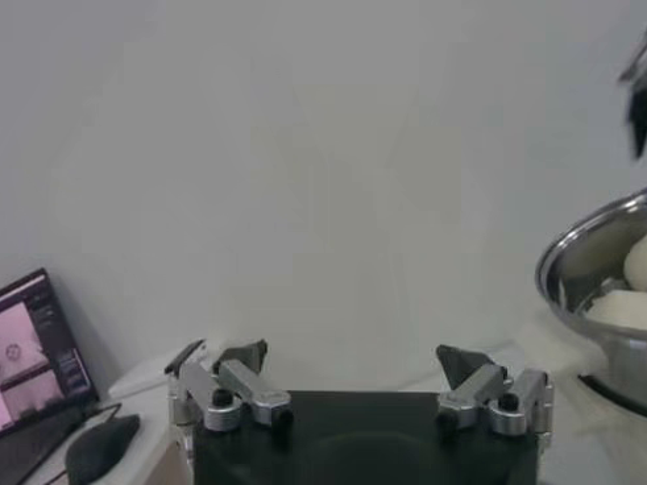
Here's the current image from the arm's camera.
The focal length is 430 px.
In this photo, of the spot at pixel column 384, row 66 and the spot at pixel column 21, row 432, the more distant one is the spot at pixel column 21, row 432.
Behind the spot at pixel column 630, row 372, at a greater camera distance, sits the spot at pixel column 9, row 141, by 44.9 cm.
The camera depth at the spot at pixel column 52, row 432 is 71.3 cm.
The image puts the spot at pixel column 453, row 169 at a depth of 64.3 cm.
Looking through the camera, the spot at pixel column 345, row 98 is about 64.2 cm away.
